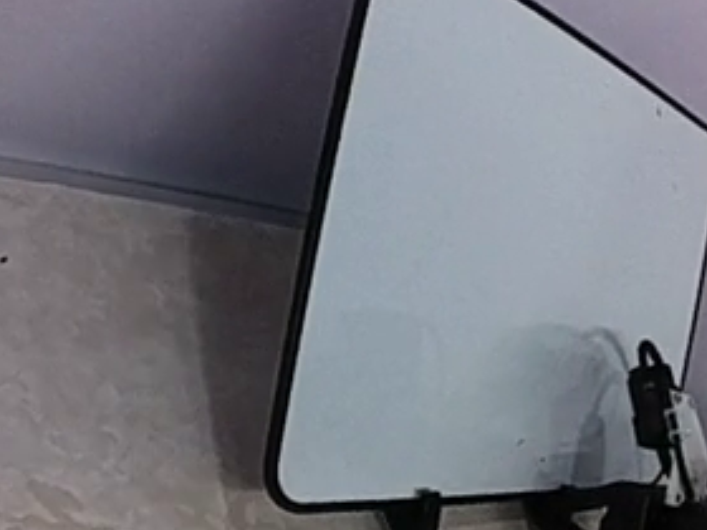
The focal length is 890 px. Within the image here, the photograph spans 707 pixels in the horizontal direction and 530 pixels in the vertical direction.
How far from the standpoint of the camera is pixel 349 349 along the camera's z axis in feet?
1.42

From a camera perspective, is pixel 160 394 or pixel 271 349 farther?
pixel 271 349

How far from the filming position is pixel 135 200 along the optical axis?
54.5 cm

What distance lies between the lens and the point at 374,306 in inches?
17.47

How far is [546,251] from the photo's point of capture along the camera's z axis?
540 mm

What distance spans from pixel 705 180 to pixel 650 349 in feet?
0.60

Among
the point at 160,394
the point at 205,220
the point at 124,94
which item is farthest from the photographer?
the point at 205,220

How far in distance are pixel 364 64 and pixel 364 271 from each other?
10.0cm

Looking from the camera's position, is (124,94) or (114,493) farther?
(124,94)

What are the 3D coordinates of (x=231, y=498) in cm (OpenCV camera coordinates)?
(-6.4, 11.9, 44.5)

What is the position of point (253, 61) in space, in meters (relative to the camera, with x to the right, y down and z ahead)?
(-0.062, -0.126, 0.541)

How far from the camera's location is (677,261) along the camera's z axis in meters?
0.66

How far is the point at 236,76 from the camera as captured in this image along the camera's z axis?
54.7 centimetres

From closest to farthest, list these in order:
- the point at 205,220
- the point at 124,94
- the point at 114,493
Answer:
the point at 114,493 < the point at 124,94 < the point at 205,220

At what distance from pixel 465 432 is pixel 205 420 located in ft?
0.49

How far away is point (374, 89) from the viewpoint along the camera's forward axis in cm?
42.5

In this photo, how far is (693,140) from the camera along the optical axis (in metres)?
0.66

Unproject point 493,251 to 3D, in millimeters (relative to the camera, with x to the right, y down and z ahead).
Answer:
(80, -8, 505)

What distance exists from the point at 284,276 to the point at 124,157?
0.432ft

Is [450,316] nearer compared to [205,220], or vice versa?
[450,316]

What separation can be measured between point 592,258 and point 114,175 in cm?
31.9

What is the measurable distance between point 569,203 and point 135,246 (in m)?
0.27

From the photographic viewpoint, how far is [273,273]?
588 mm
